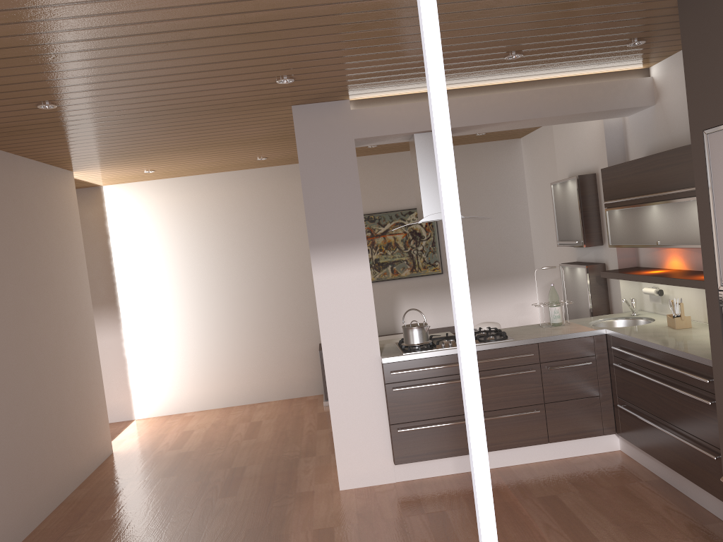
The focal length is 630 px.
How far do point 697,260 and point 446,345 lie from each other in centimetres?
176

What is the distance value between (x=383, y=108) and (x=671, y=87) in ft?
6.36

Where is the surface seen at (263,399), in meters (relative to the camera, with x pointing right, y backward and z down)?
(-1.15, -7.29, 1.50)

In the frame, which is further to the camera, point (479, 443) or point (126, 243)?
point (126, 243)

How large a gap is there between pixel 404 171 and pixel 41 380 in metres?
4.36

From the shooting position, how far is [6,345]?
14.1ft

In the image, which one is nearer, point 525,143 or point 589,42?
point 589,42

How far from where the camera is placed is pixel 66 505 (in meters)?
4.76

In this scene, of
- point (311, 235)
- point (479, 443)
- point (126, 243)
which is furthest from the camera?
point (126, 243)

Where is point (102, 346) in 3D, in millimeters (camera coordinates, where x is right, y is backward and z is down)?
(-2968, -7162, 868)

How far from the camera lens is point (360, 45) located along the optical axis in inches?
124

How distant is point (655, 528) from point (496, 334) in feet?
5.45

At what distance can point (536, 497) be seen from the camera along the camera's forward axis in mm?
3915

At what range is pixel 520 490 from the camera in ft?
13.3

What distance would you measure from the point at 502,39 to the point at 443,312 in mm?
4408

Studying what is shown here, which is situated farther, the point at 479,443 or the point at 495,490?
the point at 495,490

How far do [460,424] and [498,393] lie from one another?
0.34m

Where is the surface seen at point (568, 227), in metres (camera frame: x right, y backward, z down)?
(1.81, -5.49, -0.38)

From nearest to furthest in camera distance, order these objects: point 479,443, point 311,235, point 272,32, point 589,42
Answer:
point 479,443
point 272,32
point 589,42
point 311,235

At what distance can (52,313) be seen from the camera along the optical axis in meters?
5.08

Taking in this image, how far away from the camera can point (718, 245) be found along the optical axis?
9.76 feet

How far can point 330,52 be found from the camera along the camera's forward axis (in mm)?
3205

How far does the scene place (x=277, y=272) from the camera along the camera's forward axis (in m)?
7.25
